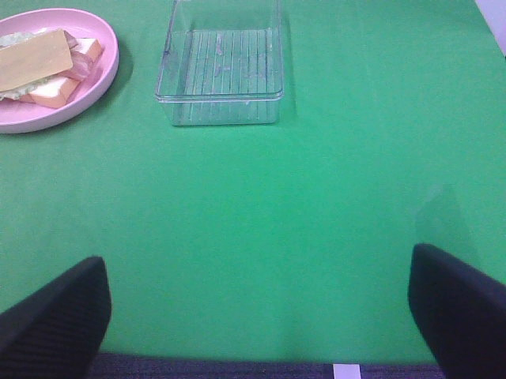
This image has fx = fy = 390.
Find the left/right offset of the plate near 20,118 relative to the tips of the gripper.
Left: 10.0 inches
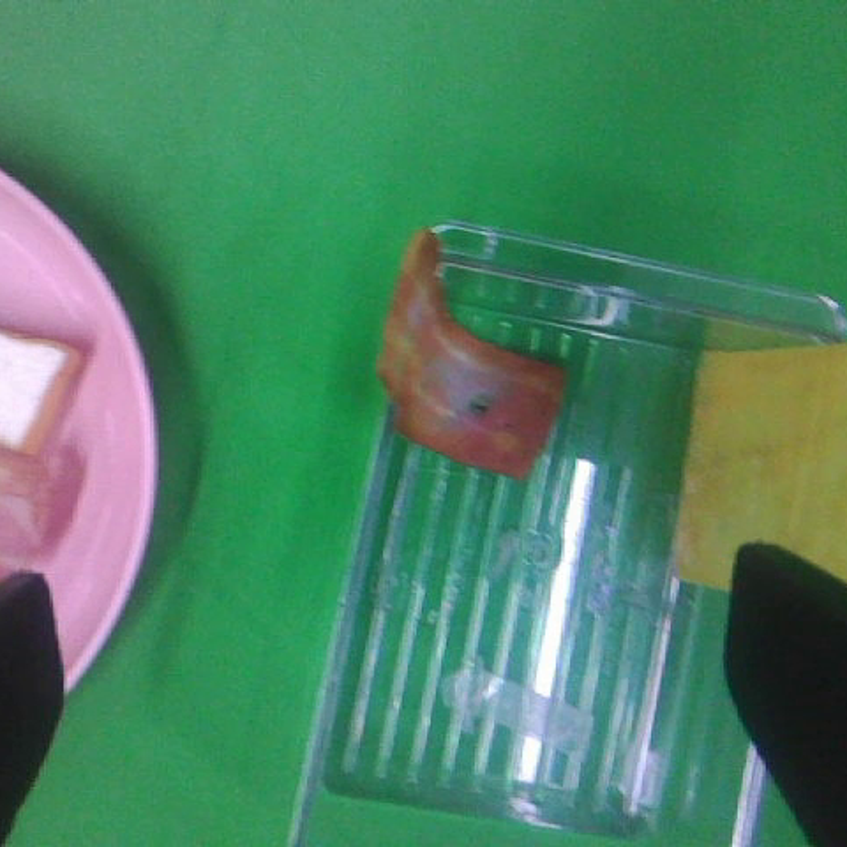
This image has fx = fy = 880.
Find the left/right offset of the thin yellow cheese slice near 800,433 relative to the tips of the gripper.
Right: 5.1 inches
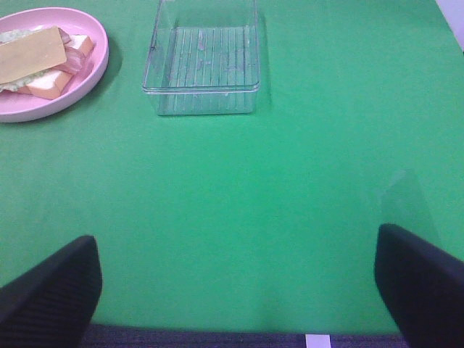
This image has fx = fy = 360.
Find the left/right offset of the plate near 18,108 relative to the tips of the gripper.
Left: 10.0 inches
